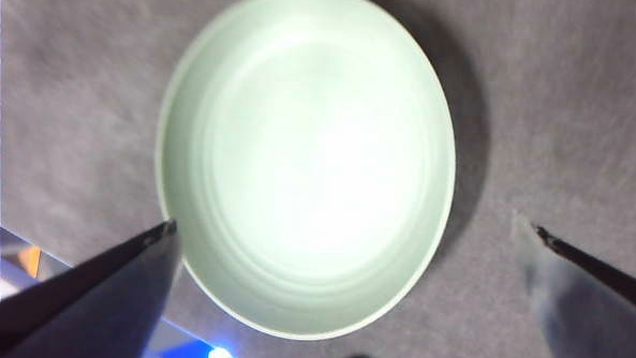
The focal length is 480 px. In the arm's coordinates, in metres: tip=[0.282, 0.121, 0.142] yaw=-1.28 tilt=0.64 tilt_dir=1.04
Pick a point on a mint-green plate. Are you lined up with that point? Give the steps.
Mint-green plate: at (306, 147)
Spot straight below the gripper: (466, 210)
Offset right in the image ≈ -0.098 m
Offset up in the image ≈ 0.035 m
Image right, in the arm's axes = (cos(yaw), sin(yaw)) = (cos(-1.28), sin(-1.28)) = (0.287, -0.958)
Image up, in the arm's axes = (-sin(yaw), cos(yaw)) = (0.958, 0.287)
Move = offset right * image right + offset up * image up = -0.098 * (0.287, -0.958) + 0.035 * (0.958, 0.287) = (0.005, 0.104) m
Target = tip + move = (0.282, 0.121) + (0.005, 0.104) = (0.287, 0.225) m
Distance to move = sqrt(0.005^2 + 0.104^2) = 0.104 m
Lined up (within 0.02 m)? 0.104 >= 0.02, so no
